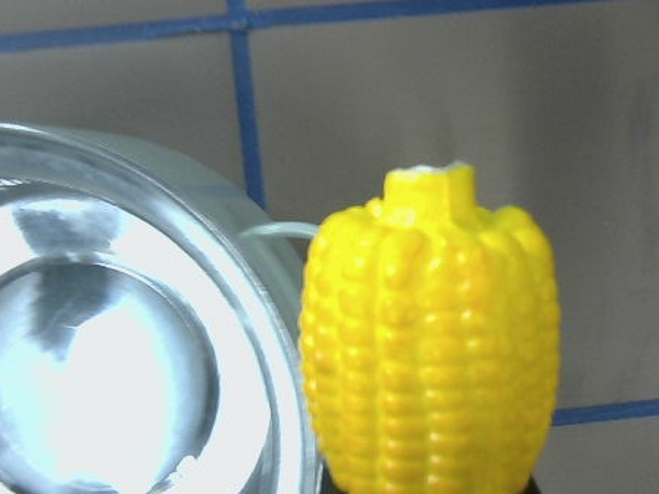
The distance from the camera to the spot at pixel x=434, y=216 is 0.125 m.
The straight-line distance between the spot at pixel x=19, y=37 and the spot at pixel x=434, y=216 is 0.331 m.
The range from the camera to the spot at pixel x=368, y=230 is 0.126 m.
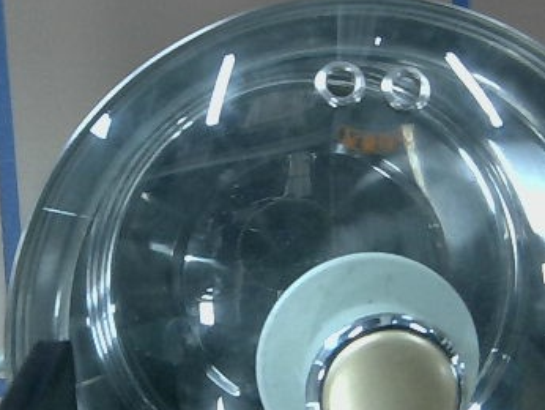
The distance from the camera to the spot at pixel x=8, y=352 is 0.249 m.
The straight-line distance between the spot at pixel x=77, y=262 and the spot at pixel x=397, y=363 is 0.125 m.
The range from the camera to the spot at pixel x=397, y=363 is 0.202 m.
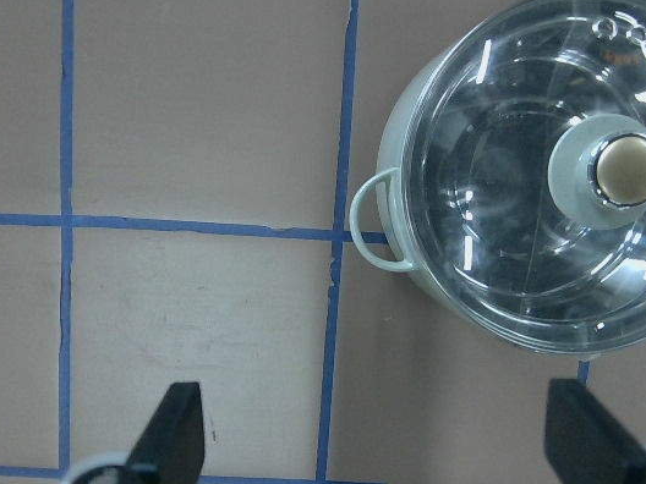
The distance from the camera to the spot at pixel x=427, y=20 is 0.490 m.
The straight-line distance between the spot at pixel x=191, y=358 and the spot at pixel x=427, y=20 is 0.360 m.
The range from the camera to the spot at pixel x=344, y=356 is 0.517 m.
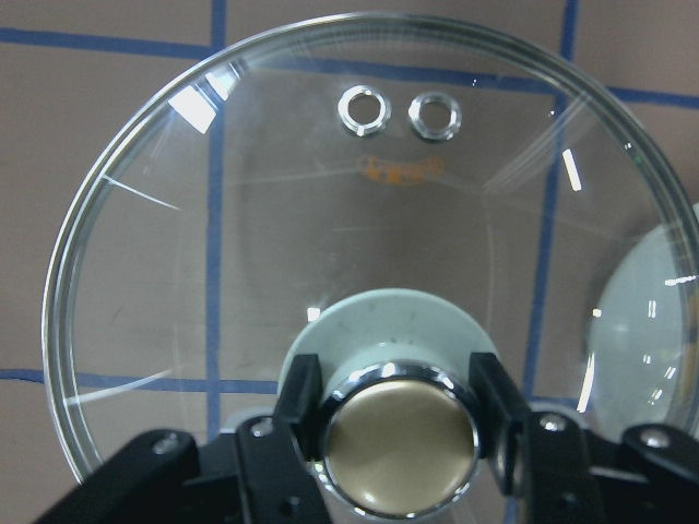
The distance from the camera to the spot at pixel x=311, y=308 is 0.361 m.
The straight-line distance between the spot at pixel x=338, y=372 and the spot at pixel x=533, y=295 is 0.274 m.
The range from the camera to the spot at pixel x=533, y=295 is 0.378 m.
